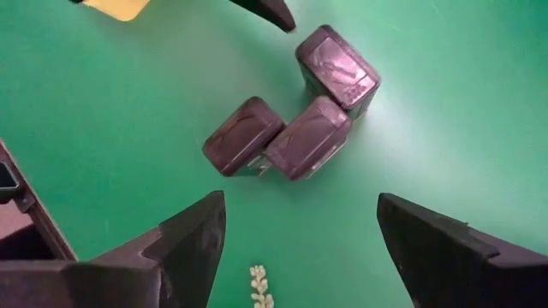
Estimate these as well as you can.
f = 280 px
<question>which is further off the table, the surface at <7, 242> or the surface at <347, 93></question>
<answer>The surface at <347, 93></answer>
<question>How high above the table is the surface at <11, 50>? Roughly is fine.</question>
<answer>0 mm</answer>
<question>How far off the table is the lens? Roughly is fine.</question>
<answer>268 mm</answer>
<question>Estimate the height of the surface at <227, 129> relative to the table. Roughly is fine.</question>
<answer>81 mm</answer>
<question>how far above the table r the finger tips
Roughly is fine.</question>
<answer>158 mm</answer>
